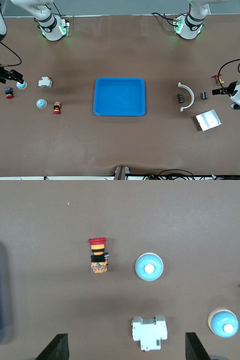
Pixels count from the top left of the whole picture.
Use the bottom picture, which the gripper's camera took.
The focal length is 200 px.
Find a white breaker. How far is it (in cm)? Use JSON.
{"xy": [150, 333], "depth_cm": 44.3}
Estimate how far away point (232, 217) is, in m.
0.44
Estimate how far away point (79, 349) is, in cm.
49.3
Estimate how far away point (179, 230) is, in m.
0.45
